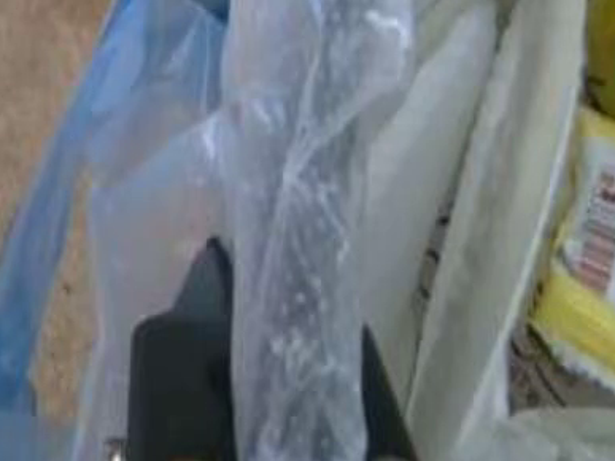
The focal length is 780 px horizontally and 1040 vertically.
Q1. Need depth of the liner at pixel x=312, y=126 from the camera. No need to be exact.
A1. 11 centimetres

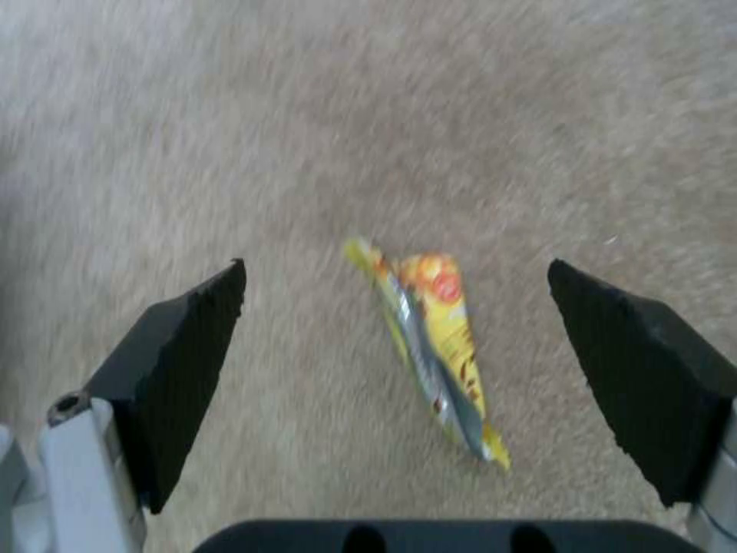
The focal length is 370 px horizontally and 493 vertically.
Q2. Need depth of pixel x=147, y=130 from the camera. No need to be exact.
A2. 26 centimetres

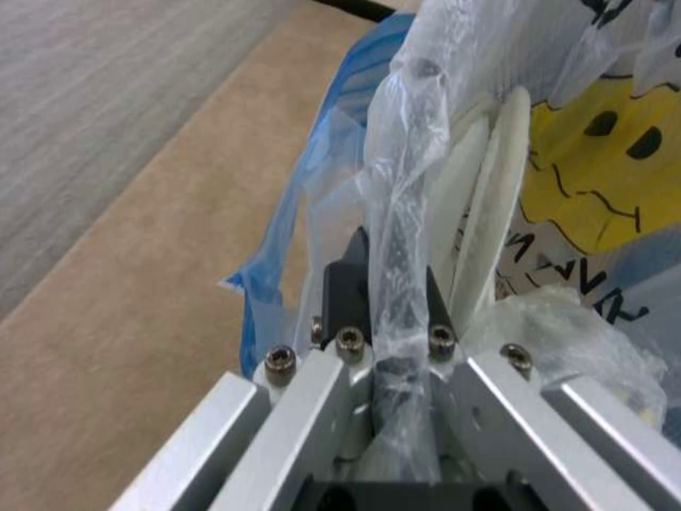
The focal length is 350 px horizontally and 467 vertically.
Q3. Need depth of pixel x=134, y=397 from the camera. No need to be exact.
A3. 45 centimetres

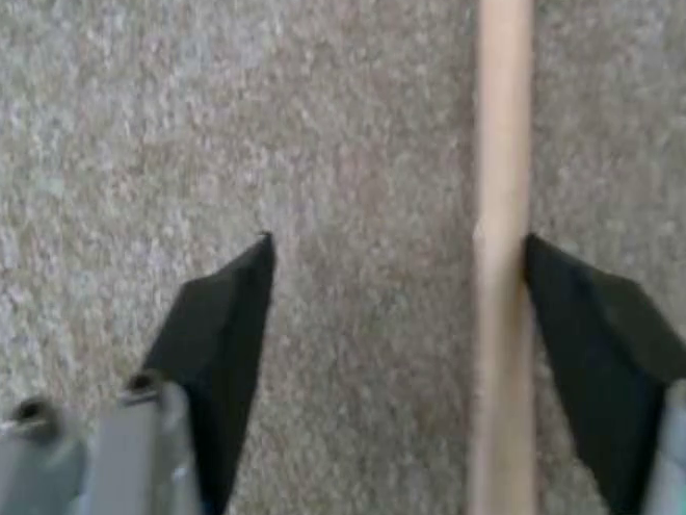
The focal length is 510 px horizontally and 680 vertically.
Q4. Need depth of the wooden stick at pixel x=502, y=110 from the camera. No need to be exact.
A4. 14 centimetres

